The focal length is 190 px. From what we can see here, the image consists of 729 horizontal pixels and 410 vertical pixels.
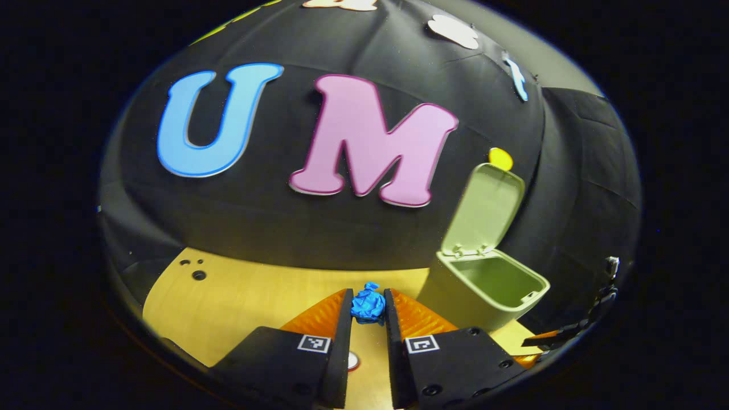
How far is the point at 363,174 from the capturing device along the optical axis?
383 millimetres

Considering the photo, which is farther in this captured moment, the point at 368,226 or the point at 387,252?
the point at 387,252

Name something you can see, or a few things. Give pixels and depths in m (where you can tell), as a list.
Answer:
- bin [484, 290]
- table [240, 296]: 0.353 m
- crumpled paper [368, 305]: 0.112 m

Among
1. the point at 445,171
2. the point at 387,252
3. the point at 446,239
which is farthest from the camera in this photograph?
the point at 387,252

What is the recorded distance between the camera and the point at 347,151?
0.354m

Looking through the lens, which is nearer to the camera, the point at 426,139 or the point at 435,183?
the point at 426,139

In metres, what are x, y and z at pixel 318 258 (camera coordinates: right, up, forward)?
(-0.128, -0.157, 0.486)

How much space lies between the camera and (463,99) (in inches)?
13.10

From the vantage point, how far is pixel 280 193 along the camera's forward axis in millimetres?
370

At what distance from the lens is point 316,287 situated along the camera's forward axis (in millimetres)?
492

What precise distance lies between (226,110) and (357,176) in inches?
13.59

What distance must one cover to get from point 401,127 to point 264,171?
0.311 metres

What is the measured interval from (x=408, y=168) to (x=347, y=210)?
180 millimetres

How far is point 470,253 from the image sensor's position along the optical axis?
12.62 inches

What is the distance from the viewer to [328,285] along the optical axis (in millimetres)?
519

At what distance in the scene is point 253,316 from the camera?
1.002 ft

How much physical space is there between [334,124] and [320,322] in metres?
0.360

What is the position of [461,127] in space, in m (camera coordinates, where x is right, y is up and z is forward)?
(0.242, 0.232, 0.366)
